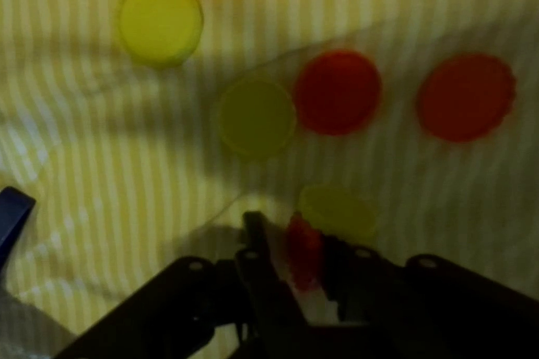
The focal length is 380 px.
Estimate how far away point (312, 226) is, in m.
0.153
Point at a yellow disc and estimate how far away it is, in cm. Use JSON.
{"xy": [159, 22], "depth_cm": 14.0}
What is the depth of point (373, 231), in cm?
15.3
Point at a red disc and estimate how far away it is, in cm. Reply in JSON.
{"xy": [338, 85], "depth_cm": 14.6}
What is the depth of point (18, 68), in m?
0.156
